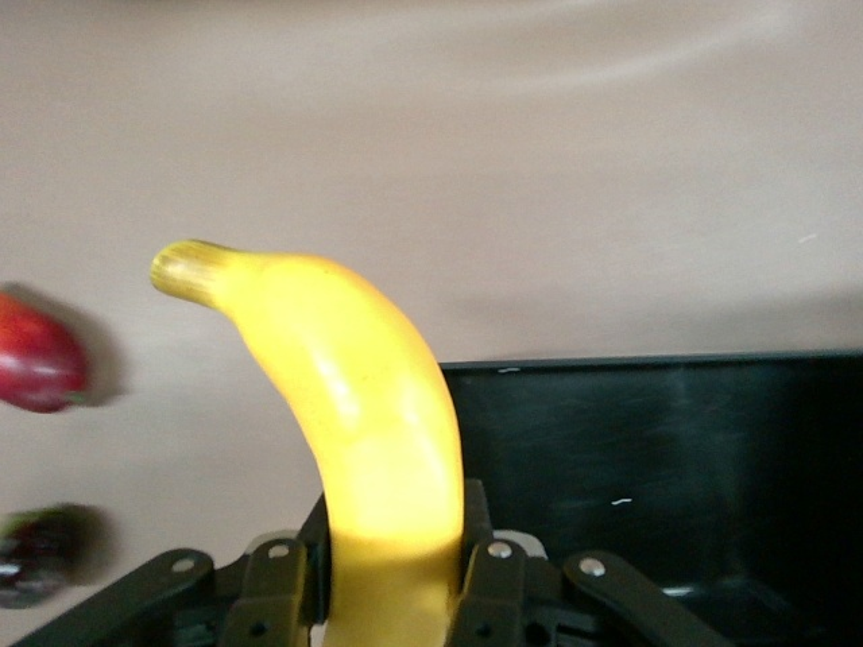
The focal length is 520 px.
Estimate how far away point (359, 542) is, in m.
0.127
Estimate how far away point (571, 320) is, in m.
0.401
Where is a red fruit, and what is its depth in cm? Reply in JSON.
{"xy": [43, 360], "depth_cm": 35.1}
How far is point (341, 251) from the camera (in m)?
0.401
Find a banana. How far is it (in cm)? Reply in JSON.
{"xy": [355, 371], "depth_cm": 12.6}
